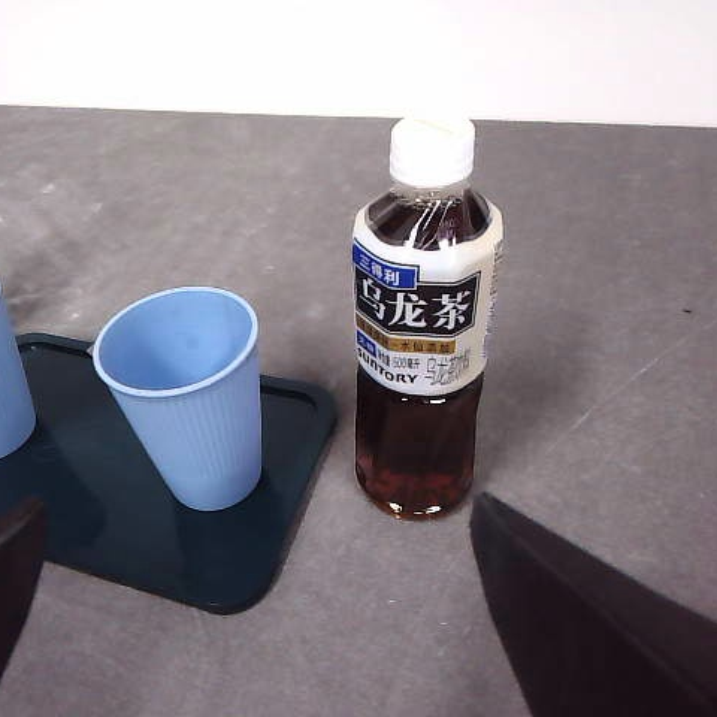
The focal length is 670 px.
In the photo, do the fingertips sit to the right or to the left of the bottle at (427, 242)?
left
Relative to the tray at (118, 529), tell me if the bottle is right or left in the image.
right
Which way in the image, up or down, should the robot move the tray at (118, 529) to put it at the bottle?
up
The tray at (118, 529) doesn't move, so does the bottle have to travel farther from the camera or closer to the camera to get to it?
farther
